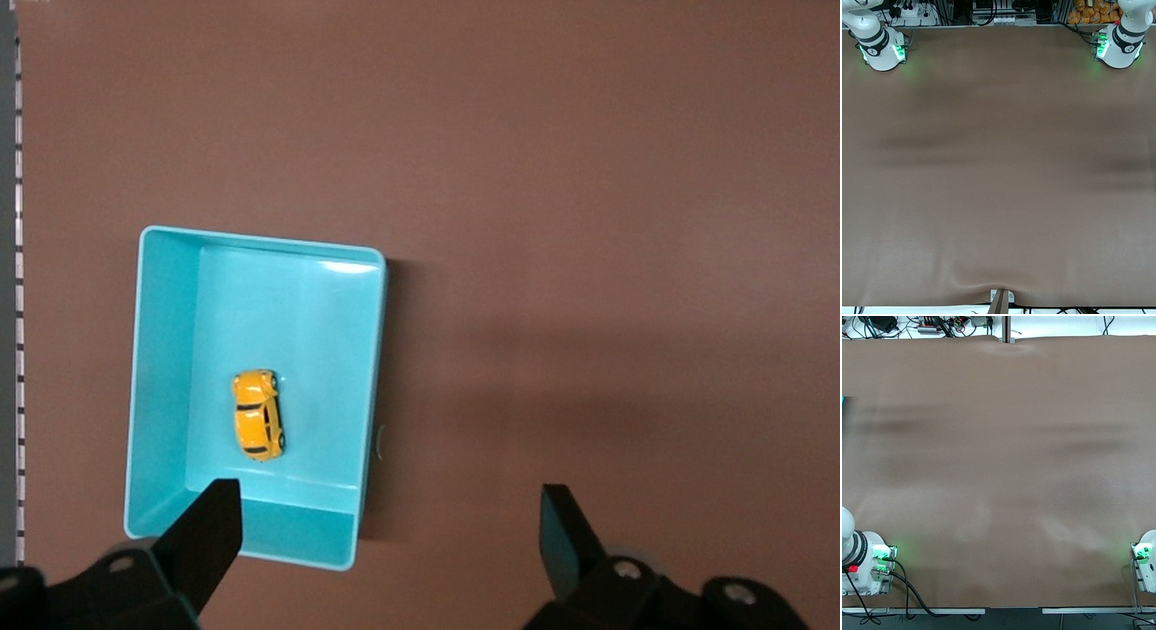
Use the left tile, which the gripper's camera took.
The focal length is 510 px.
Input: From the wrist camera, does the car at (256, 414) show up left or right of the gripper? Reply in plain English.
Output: Relative to the gripper, the car at (256, 414) is on the left.
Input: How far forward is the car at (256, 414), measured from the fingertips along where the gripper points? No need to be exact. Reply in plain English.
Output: Depth-wise, along the approach, the car at (256, 414) lies in front of the fingers by 40 cm.
